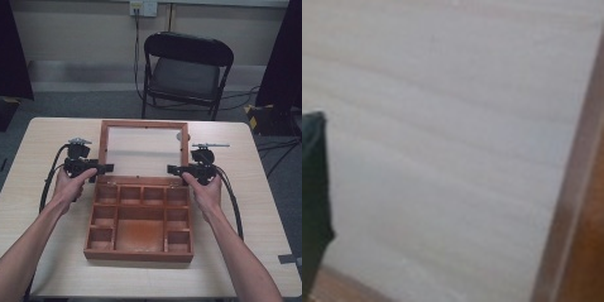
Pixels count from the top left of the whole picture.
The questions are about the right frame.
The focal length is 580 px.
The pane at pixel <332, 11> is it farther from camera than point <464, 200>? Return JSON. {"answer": true}
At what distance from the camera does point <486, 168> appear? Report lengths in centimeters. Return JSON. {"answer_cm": 18.1}
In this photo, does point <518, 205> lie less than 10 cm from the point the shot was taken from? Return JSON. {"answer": false}
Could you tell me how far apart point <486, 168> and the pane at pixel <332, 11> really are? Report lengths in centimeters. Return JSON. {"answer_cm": 10.6}
